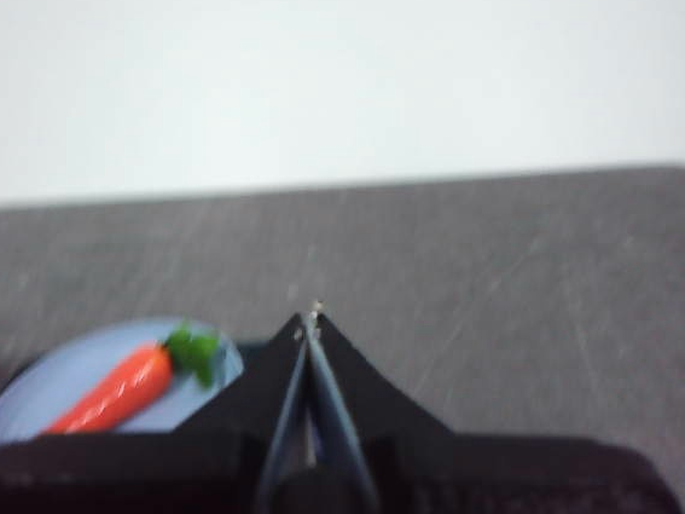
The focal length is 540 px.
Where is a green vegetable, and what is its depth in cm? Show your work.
Pixel: (192, 351)
Edges: (183, 369), (208, 333)
Span in pixels = √((208 − 183)² + (369 − 333)²) = 44 px
Real span ≈ 3.8 cm
Distance = focal length × real span ÷ span in pixels = 540 × 3.8 ÷ 44 = 46.6 cm
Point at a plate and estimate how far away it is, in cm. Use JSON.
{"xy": [41, 393], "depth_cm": 45.0}
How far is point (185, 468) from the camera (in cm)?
5.3
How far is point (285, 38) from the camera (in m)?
0.74
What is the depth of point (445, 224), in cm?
68.4
